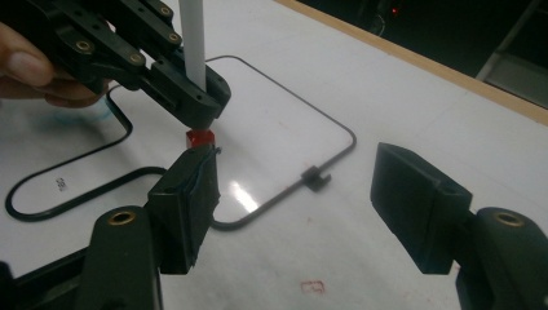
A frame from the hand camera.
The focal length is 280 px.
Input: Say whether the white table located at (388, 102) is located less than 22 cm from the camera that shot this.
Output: No
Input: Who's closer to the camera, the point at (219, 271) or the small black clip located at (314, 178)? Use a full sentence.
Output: Between the point at (219, 271) and the small black clip located at (314, 178), the one that comes first in depth is the point at (219, 271).
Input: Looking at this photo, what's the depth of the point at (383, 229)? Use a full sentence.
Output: Looking through the camera, the point at (383, 229) is about 19.9 cm away.
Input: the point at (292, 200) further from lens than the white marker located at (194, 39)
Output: Yes
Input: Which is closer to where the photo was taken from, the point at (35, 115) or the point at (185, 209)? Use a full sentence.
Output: Of the point at (185, 209) and the point at (35, 115), the one nearer the lens is the point at (185, 209).
